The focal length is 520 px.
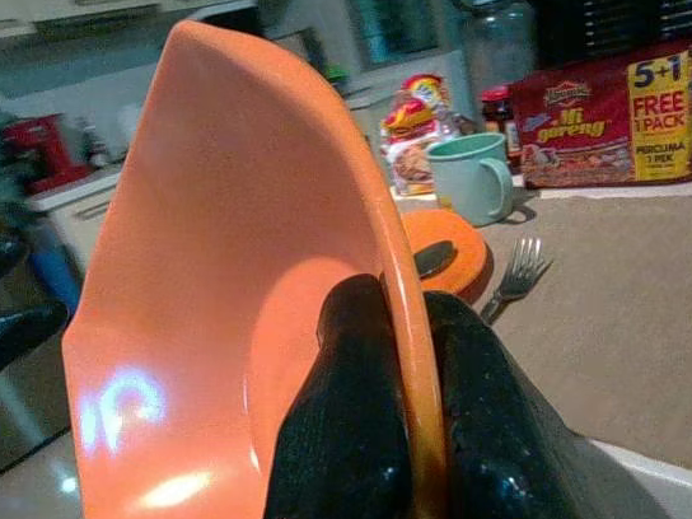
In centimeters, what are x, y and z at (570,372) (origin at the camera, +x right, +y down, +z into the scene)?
(13.6, 6.8, 30.7)

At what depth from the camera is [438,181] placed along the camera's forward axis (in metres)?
0.530

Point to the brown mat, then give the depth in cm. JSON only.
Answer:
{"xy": [627, 313], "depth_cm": 33.4}

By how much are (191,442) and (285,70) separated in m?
0.165

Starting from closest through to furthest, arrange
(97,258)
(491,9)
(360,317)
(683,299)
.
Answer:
(360,317)
(97,258)
(683,299)
(491,9)

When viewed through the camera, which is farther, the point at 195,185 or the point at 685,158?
the point at 685,158

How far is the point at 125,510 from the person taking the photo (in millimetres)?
201

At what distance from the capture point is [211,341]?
0.681 ft

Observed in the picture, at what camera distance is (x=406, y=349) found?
6.7 centimetres

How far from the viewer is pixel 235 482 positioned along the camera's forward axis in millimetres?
193

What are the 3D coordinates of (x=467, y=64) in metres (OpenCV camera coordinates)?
(0.165, -0.266, 0.701)

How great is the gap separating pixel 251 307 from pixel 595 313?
25.8 cm

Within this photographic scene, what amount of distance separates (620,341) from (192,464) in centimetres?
25.7

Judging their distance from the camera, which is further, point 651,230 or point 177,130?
point 651,230

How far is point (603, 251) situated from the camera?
0.411m

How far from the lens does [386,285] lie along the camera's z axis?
2.91 inches

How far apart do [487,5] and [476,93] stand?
107mm

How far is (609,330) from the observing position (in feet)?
1.069
